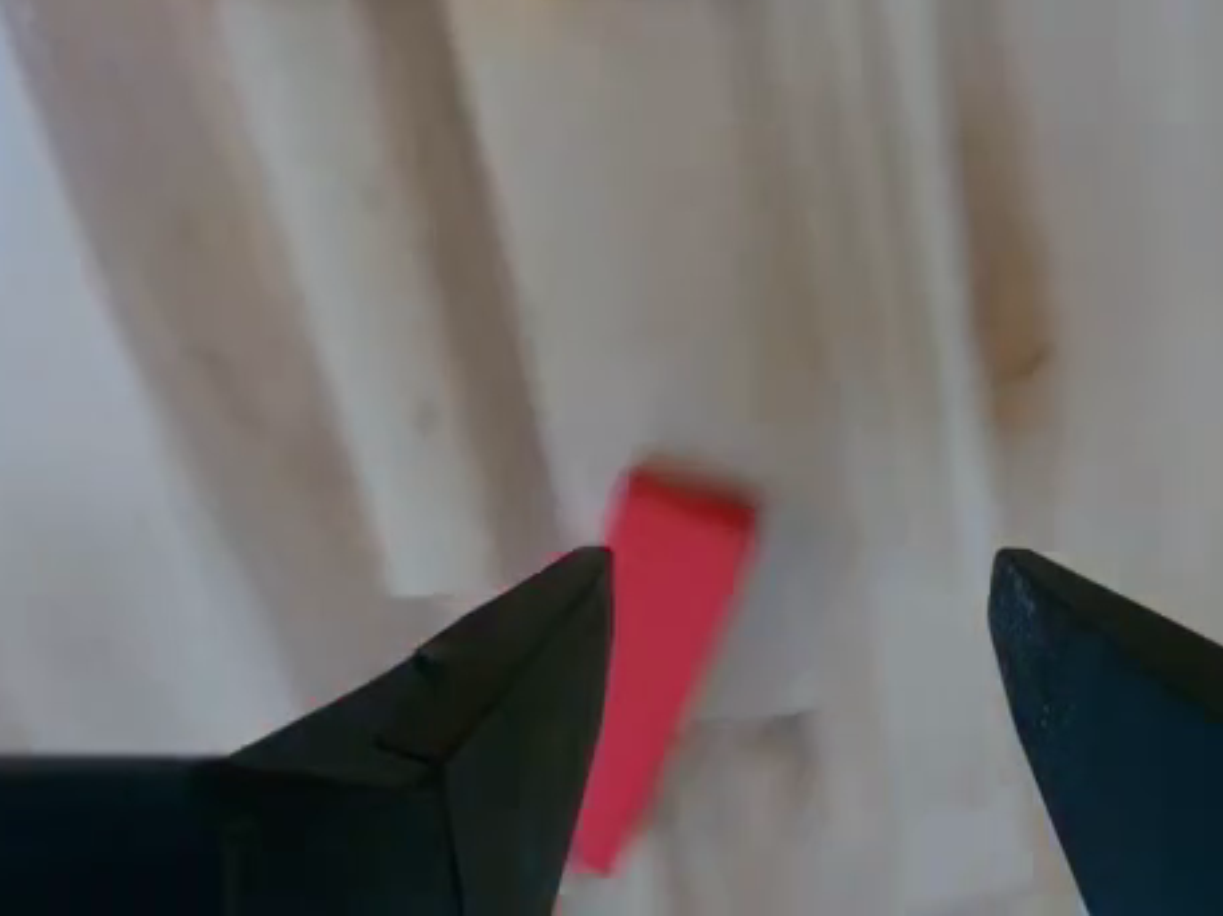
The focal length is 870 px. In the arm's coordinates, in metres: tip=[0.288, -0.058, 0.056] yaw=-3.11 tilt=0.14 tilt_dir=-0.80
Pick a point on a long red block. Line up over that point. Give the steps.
Long red block: at (683, 528)
Spot straight below the gripper: (822, 454)
Error right in the image ≈ -0.026 m
Error up in the image ≈ -0.012 m
Image right, in the arm's axes = (cos(yaw), sin(yaw)) = (cos(-3.11), sin(-3.11)) = (-1.000, -0.032)
Image up, in the arm's axes = (-sin(yaw), cos(yaw)) = (0.032, -1.000)
Move = error right * image right + error up * image up = -0.026 * (-1.000, -0.032) + (-0.012) * (0.032, -1.000) = (0.026, 0.013) m
Target = tip + move = (0.288, -0.058) + (0.026, 0.013) = (0.314, -0.045) m
Length of the move = sqrt(0.026^2 + 0.013^2) = 0.029 m
Lined up before the move (within 0.02 m)? 0.029 >= 0.02, so no
